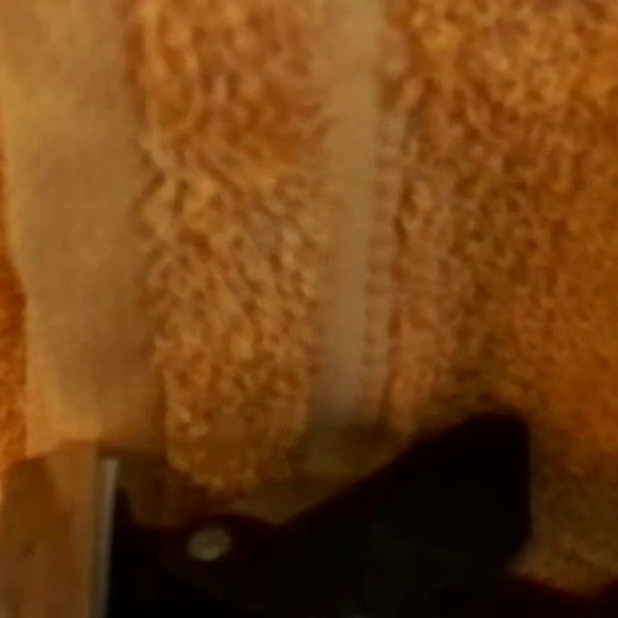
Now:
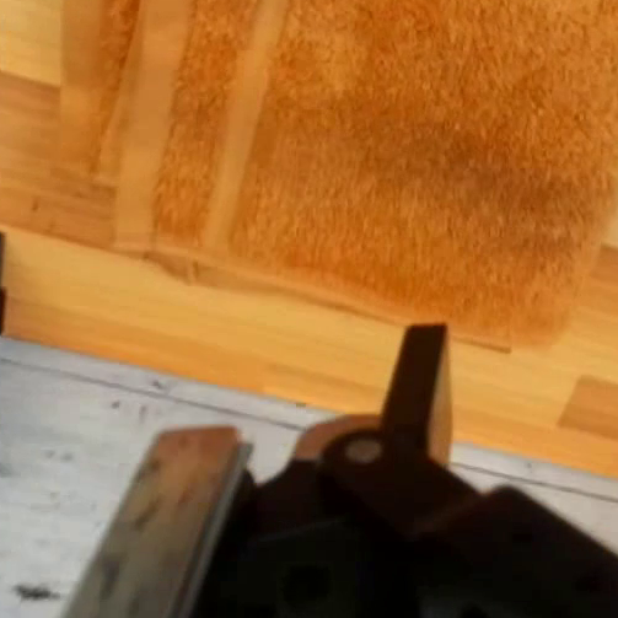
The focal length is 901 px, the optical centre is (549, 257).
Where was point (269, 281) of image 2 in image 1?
out of view
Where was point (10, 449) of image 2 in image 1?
out of view
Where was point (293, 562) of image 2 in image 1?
on the gripper
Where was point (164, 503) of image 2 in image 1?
on the gripper
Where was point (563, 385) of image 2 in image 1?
out of view
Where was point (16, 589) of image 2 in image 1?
out of view
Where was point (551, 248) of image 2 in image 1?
out of view
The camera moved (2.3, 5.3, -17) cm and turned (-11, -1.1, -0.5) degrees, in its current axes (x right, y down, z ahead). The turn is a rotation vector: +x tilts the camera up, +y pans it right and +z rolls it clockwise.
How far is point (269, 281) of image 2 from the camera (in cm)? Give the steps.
Same point in image 1: out of view, so can't triangulate
Estimated depth ≈ 33.8 cm
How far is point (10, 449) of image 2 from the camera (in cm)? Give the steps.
Same point in image 1: out of view, so can't triangulate
Estimated depth ≈ 30.5 cm
